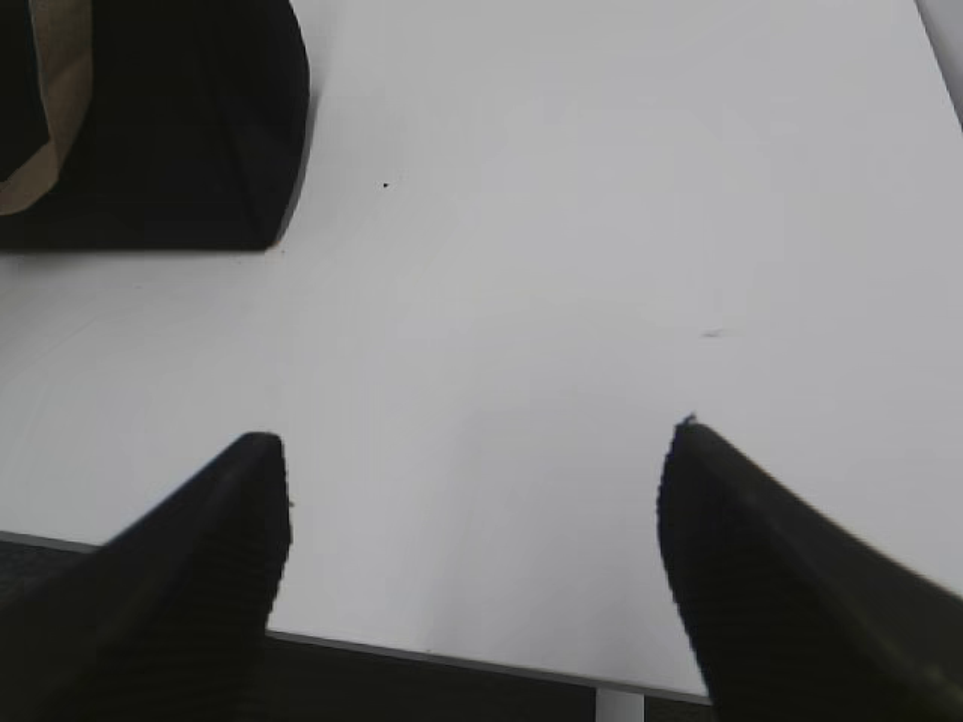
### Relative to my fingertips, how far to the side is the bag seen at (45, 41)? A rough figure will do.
7 inches left

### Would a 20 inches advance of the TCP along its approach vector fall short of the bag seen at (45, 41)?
no

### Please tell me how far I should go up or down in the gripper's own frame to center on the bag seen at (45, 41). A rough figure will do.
2 inches up

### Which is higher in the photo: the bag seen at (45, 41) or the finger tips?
the bag seen at (45, 41)

